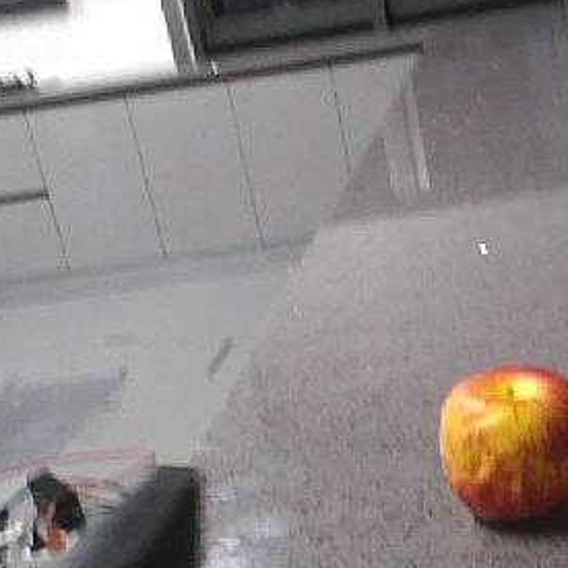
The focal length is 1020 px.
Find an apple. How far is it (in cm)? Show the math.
Position in the image: (513, 434)
Endpoints: (501, 369), (528, 517)
Size in the image = √((528 - 501)² + (517 - 369)²) = 150 px
Actual size ≈ 7.2 cm
Depth = focal length · actual size / size in the image = 1020 · 7.2 / 150 = 49.0 cm
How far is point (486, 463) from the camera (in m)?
0.46
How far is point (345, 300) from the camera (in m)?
0.86
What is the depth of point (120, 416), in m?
2.96
